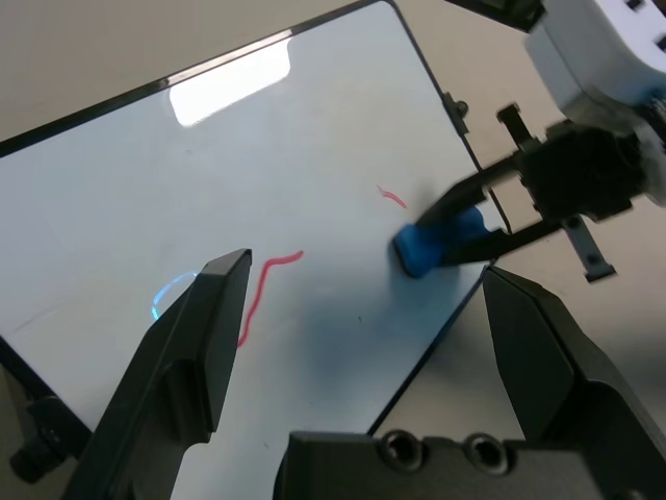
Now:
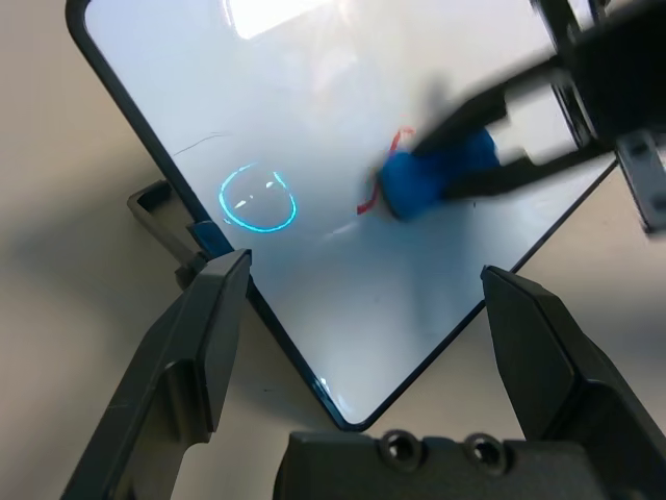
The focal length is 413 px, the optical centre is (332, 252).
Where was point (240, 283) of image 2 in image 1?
on the gripper
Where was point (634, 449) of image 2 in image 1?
on the gripper
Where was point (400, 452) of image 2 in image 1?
on the gripper
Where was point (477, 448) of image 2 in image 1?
on the gripper
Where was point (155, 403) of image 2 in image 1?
on the gripper
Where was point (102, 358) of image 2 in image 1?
out of view
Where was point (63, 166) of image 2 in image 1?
out of view
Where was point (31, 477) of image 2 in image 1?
out of view
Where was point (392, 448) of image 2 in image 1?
on the gripper
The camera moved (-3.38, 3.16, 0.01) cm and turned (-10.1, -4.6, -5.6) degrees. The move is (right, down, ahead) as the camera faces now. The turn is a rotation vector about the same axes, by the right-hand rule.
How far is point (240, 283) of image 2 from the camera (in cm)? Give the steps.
Same point in image 1: it moves with the camera, so can't triangulate
Depth ≈ 11.2 cm
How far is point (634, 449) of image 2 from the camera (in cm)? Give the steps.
Same point in image 1: it moves with the camera, so can't triangulate
Depth ≈ 7.0 cm
